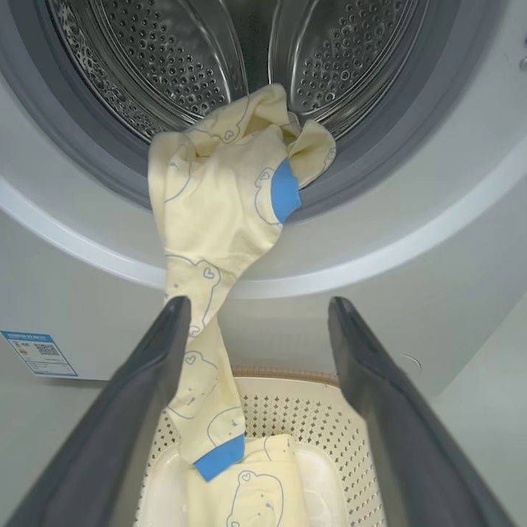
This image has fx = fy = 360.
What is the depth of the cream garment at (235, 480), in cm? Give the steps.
True size ≈ 12.8 cm
Endpoints: (187, 480), (301, 480)
Size in pixels = 301 − 187 = 114 px
Depth = focal length × true size ÷ size in pixels = 360 × 12.8 ÷ 114 = 40.4 cm
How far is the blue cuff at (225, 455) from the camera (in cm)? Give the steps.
True size ≈ 5.6 cm
Endpoints: (199, 472), (244, 444)
Size in pixels = √((244 − 199)² + (472 − 444)²) = 53 px
Depth = focal length × true size ÷ size in pixels = 360 × 5.6 ÷ 53 = 38.0 cm
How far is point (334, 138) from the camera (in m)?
0.302
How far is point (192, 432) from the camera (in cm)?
37.2
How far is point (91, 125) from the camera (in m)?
0.294
